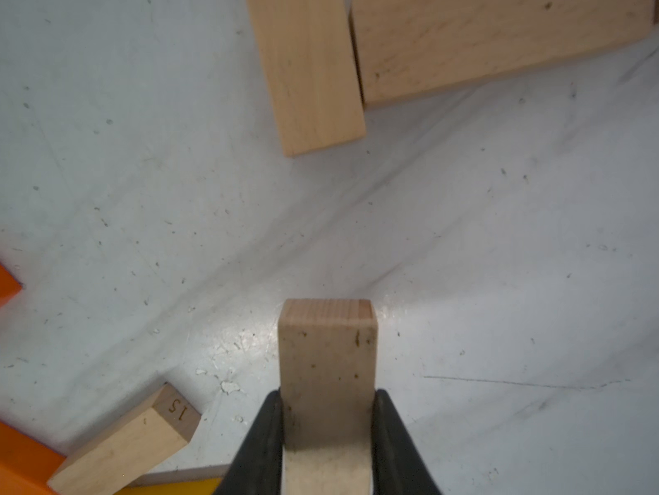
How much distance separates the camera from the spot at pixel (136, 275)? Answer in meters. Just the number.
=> 0.122
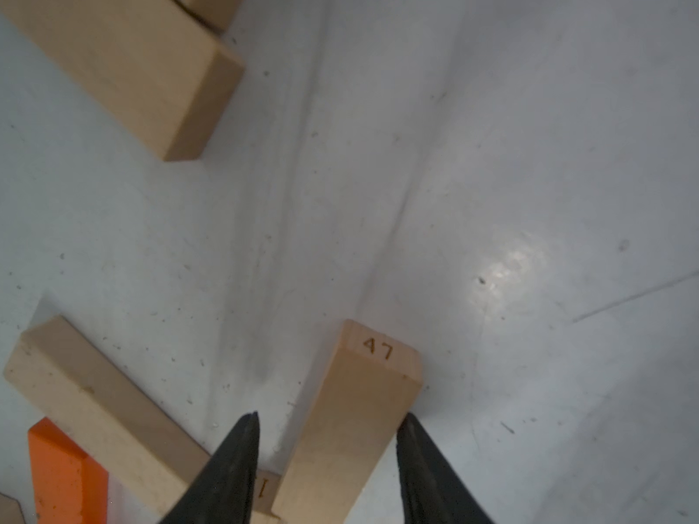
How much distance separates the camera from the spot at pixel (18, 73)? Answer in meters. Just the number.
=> 0.084
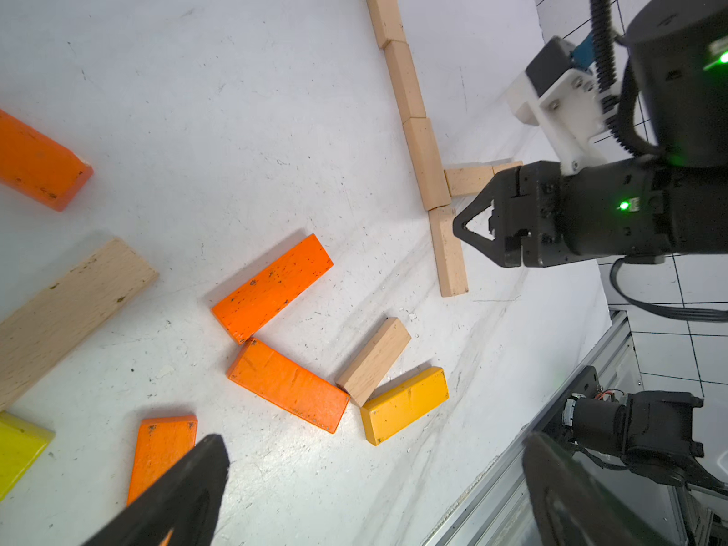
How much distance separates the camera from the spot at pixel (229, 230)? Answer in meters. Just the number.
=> 0.218
